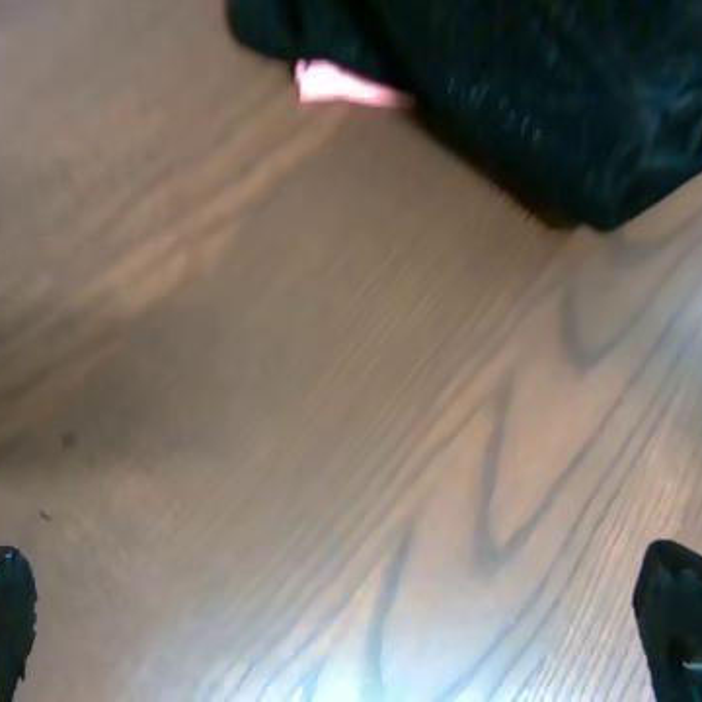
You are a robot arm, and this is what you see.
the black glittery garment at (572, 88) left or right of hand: right
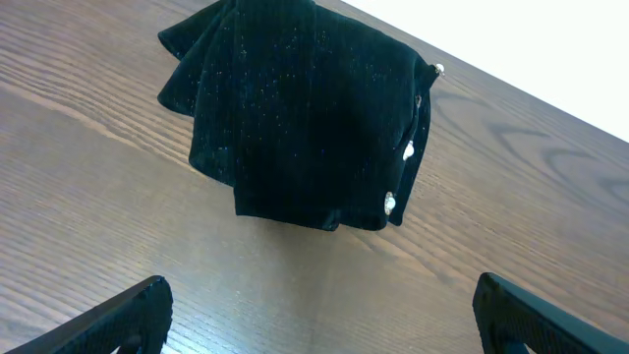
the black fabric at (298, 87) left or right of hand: left
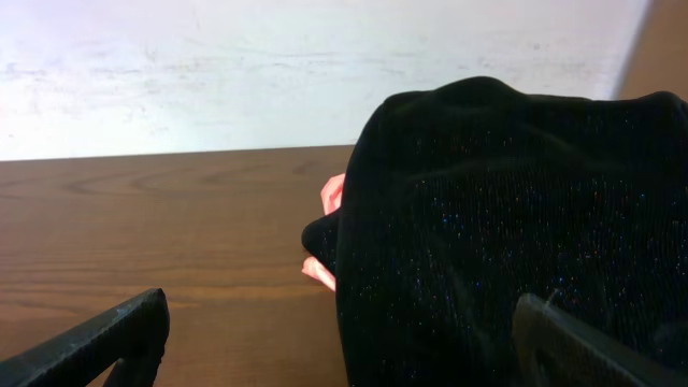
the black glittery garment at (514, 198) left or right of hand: right
